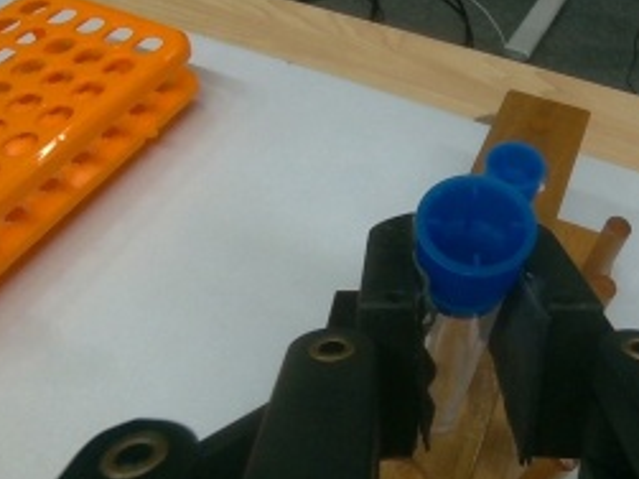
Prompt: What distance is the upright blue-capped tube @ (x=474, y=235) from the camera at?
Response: about 8.6 cm

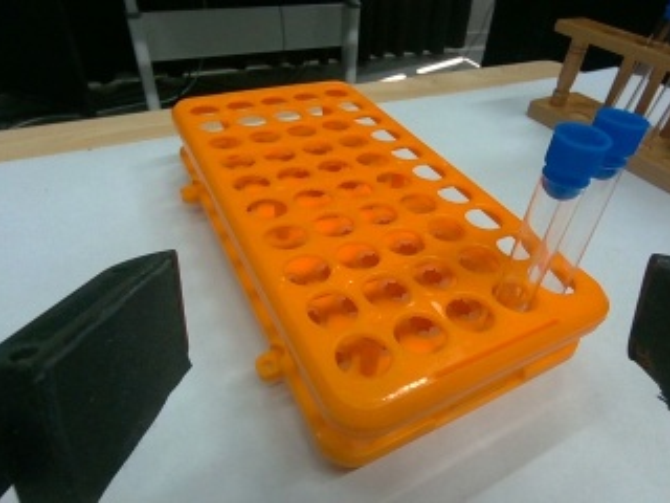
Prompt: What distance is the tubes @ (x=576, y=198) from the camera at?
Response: about 13.8 cm

